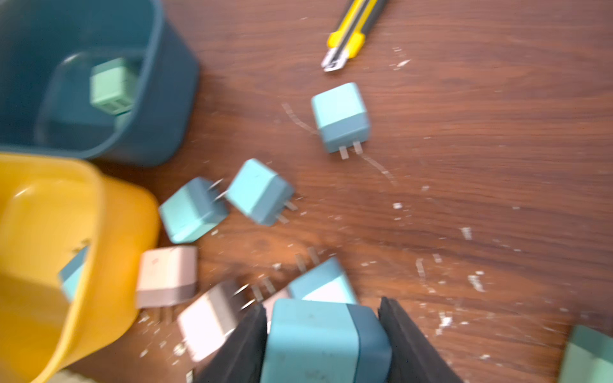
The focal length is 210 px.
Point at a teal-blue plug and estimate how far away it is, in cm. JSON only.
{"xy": [339, 109], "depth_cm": 19.4}
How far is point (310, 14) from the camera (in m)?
0.275
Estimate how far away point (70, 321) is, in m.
0.155
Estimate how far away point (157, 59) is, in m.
0.196
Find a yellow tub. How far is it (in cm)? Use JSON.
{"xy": [64, 205], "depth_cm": 26.0}
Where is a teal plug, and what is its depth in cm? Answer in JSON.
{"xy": [258, 192], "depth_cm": 19.4}
